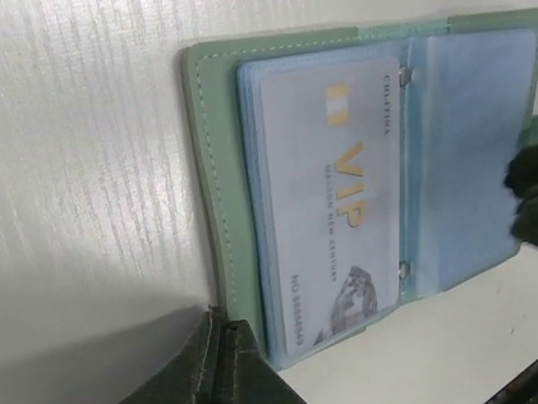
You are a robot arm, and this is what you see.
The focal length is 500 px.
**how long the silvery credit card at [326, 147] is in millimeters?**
90

